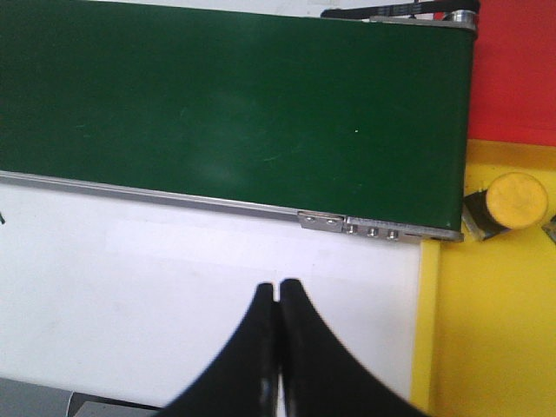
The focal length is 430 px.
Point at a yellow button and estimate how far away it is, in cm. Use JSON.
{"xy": [516, 195], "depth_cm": 28.1}
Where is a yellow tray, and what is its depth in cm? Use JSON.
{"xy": [485, 358], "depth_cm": 33.4}
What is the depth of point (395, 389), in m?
0.337
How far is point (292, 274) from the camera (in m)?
0.363
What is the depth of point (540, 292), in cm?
33.9
